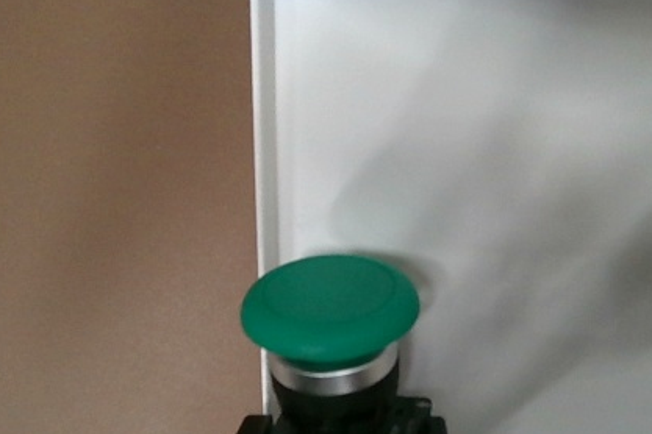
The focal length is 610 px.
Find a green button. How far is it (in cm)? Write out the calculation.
Location: (326, 313)
Opposite edges: (241, 313), (418, 313)
Apparent span = 418 - 241 = 177 px
Real span ~ 3.7 cm
Distance from the camera = focal length * real span / apparent span = 610 * 3.7 / 177 = 12.8 cm
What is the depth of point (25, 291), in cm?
26.9
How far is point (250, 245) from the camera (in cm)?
23.3
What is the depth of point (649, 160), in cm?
14.0
